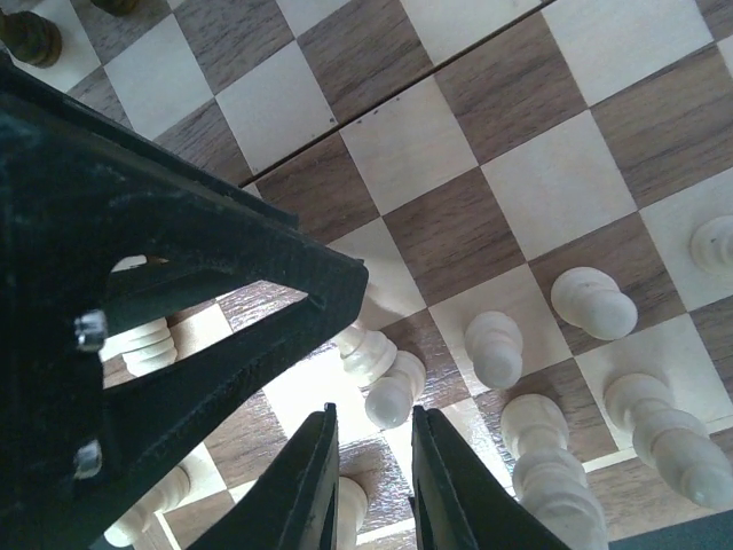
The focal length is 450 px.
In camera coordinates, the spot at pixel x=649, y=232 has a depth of 11.6 cm.
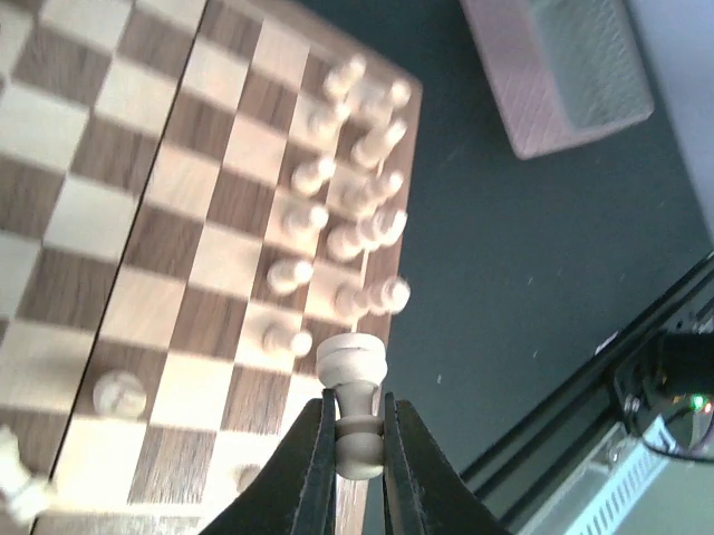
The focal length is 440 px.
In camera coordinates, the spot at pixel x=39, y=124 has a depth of 17.7 cm.
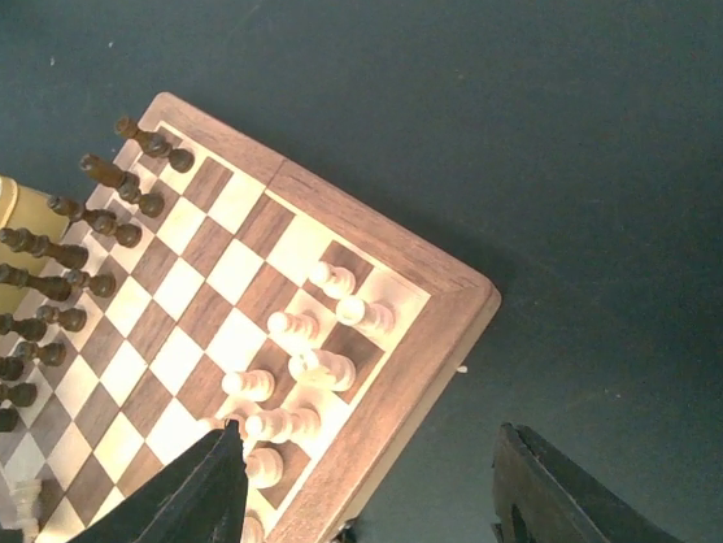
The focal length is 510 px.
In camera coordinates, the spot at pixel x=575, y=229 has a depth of 24.0 cm.
